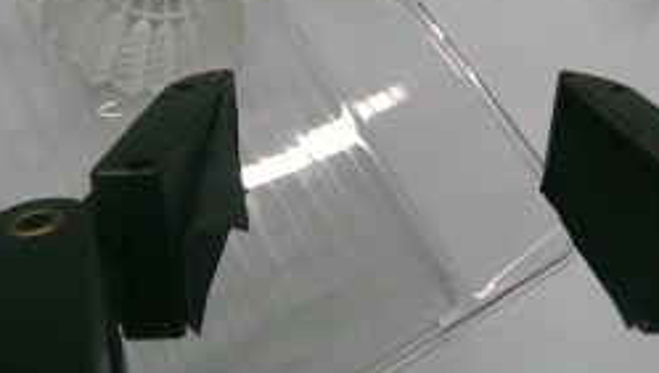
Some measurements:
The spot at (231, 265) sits 25.1 centimetres from the camera.
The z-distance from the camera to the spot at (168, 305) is 8.5 centimetres.
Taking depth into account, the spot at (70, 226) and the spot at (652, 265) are 8.0 centimetres apart.
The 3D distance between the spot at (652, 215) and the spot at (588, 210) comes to 1.5 centimetres.
